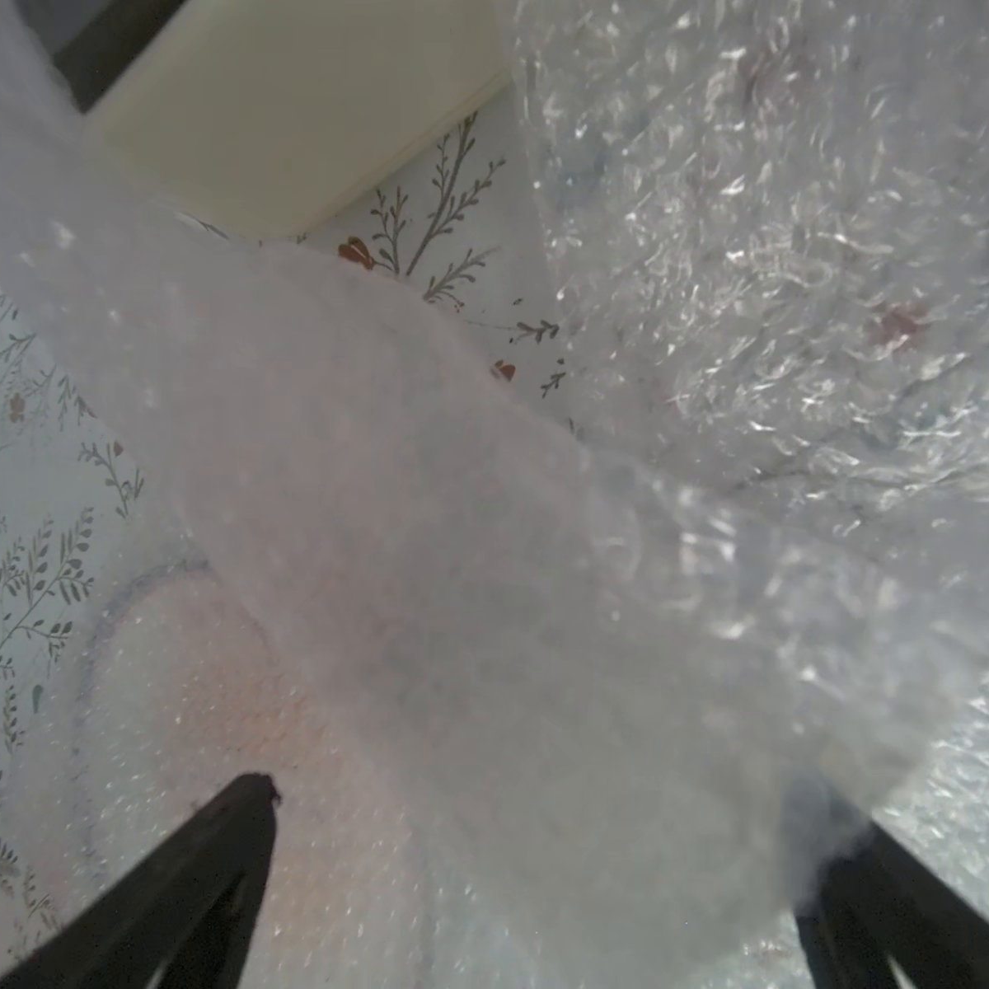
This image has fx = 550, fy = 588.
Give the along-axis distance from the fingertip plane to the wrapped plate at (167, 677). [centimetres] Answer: 11.4 centimetres
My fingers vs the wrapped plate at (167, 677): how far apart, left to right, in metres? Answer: 0.159 metres to the left
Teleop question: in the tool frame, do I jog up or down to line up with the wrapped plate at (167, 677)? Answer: down
